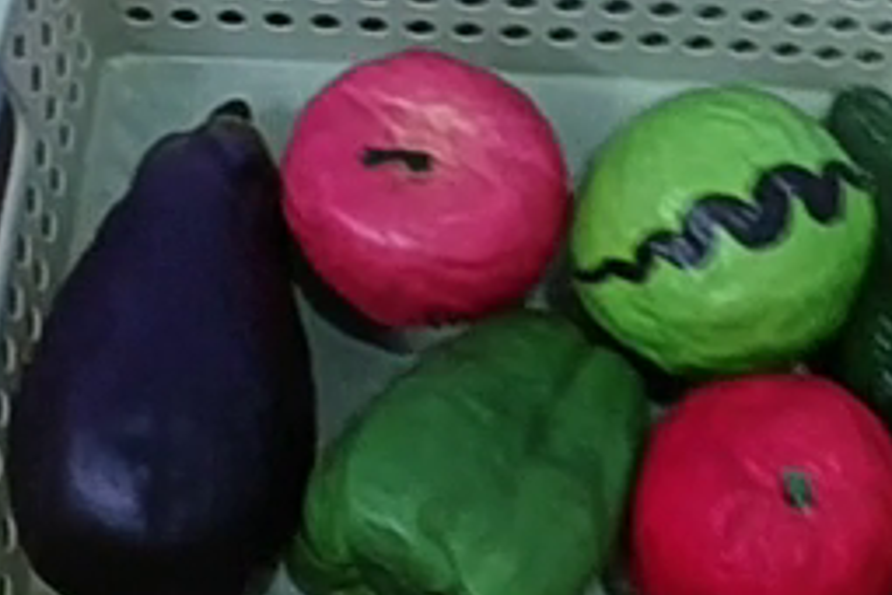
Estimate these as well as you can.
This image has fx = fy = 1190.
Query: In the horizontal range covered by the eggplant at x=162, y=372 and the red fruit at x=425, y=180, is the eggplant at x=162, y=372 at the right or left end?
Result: Left
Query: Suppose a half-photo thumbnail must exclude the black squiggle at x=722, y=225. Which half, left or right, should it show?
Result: Left
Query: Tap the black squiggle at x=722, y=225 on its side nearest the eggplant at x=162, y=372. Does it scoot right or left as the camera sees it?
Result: Right
